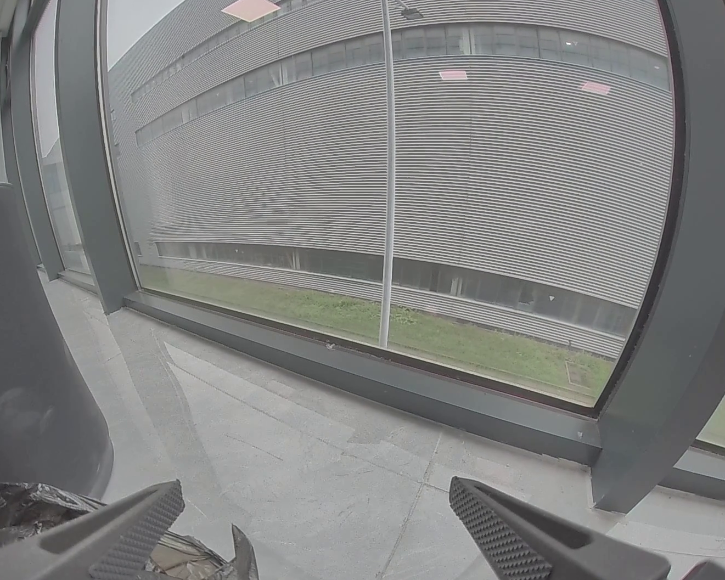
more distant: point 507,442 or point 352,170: Point 352,170
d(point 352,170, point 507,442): 44 cm
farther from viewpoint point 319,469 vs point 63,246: Point 63,246
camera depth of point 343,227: 47 cm
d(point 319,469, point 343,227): 36 cm
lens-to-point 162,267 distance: 69 cm
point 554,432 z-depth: 30 cm
